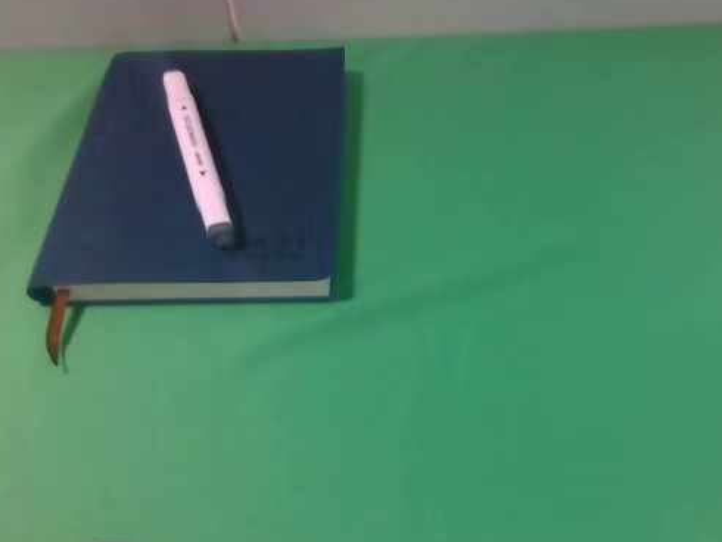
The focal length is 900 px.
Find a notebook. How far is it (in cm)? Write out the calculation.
Position in the image: (125, 237)
Edges: (66, 178), (339, 174)
Size in the image = sqrt((339 - 66)**2 + (178 - 174)**2) = 273 px
True size ~ 15.5 cm
Depth = focal length * true size / size in the image = 900 * 15.5 / 273 = 51.1 cm
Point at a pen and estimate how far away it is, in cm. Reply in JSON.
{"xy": [187, 127], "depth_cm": 52.7}
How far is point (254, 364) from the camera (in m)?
0.456
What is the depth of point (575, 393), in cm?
45.0
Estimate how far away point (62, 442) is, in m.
0.424
